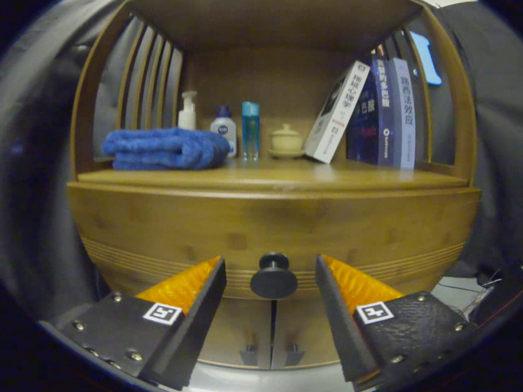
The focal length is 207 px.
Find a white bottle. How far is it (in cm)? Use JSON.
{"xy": [223, 128], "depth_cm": 45.5}
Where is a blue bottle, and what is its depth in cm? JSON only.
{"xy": [251, 129], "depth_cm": 44.5}
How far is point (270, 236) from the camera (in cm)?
18.3
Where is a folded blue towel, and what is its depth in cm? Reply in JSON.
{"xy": [166, 149], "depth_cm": 23.6}
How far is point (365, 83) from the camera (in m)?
0.370
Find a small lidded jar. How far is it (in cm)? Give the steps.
Position in the image: (286, 140)
Edge pixels: (270, 139), (302, 141)
Size in the image = sqrt((302 - 270)^2 + (141 - 139)^2) = 32 px
Physical size ≈ 6.7 cm
Distance = focal length * physical size / size in the image = 207 * 6.7 / 32 = 43.3 cm
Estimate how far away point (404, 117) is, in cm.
31.1
